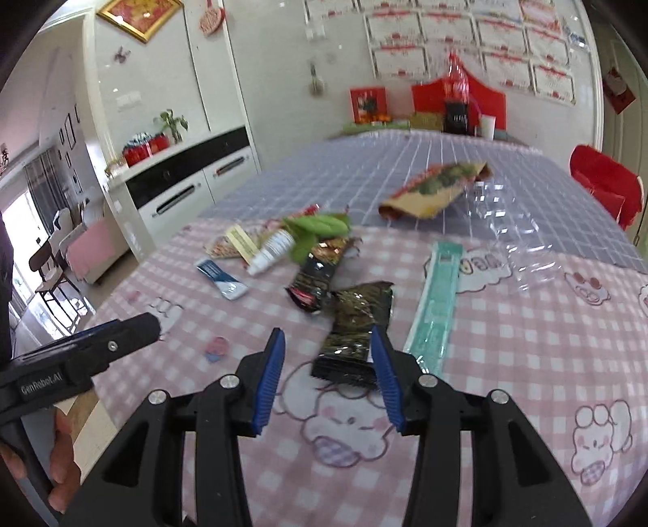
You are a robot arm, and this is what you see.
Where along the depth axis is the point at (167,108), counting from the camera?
105.7 cm.
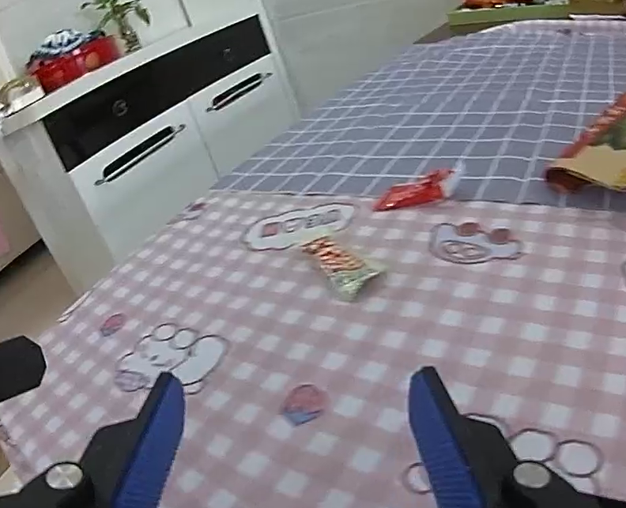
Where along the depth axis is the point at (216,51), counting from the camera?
138.2 cm.
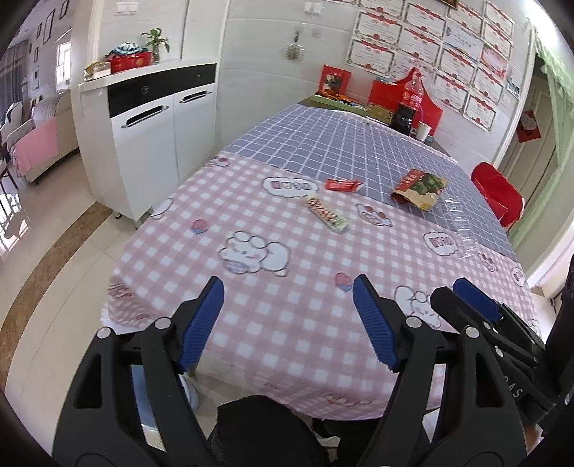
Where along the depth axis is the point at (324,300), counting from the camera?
22.4 cm.
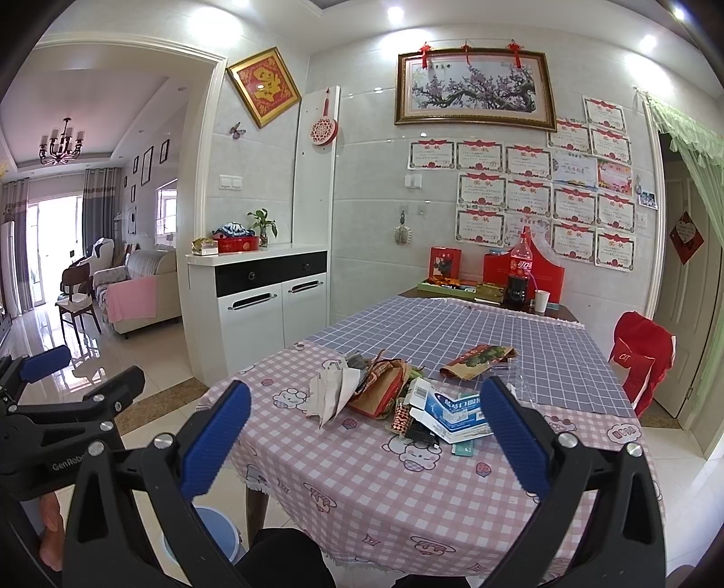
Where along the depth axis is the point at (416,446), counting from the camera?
35.6 cm.
